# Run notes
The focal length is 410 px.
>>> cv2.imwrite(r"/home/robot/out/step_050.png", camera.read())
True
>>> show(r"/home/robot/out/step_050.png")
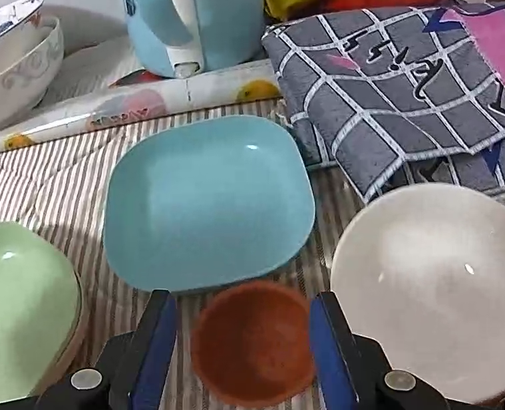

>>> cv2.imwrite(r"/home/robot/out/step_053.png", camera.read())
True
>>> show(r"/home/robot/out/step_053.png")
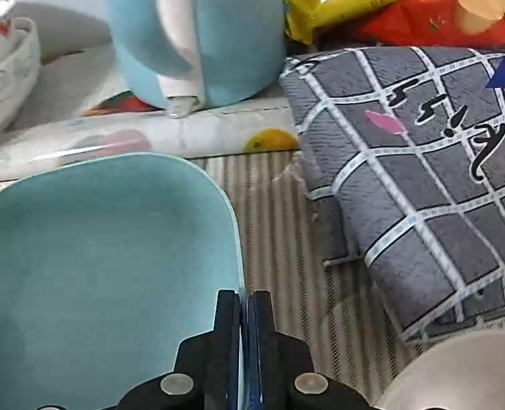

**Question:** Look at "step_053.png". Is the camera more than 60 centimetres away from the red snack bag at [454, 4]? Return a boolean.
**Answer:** False

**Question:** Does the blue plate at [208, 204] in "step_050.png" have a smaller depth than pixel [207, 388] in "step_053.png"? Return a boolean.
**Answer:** False

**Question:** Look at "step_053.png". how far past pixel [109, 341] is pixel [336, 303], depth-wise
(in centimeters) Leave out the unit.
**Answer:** 7.2

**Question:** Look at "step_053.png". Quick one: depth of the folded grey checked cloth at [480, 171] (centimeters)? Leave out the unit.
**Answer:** 22.3

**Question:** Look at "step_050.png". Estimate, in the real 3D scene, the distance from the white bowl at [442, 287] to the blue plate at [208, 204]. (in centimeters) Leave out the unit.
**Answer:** 17.0

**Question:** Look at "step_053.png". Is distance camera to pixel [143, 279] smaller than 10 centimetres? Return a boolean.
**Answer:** False

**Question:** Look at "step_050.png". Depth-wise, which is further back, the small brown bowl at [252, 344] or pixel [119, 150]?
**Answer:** pixel [119, 150]

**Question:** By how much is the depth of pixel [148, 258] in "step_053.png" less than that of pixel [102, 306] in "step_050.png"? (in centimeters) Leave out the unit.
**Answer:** 9.7

